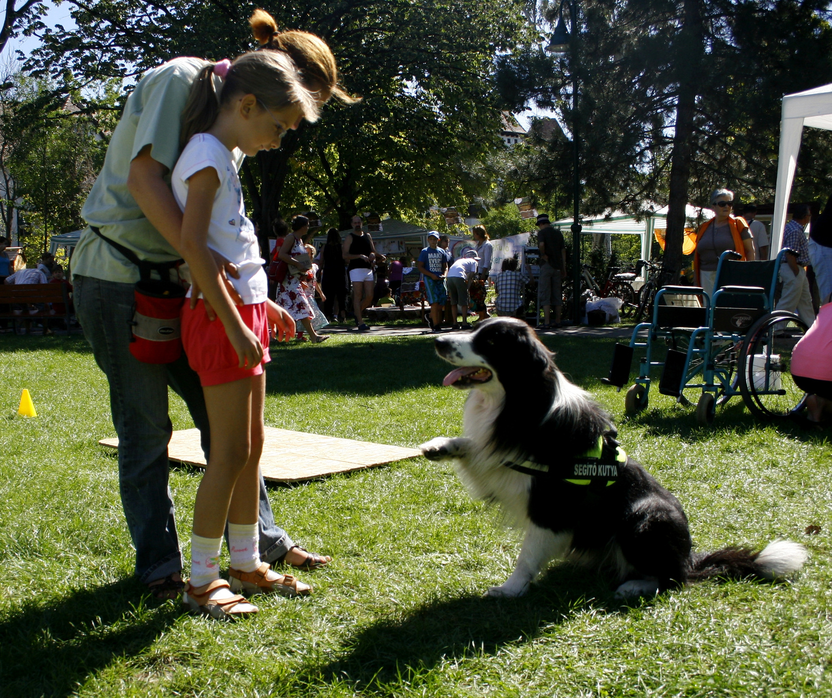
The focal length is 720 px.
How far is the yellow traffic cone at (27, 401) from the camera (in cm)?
642.6
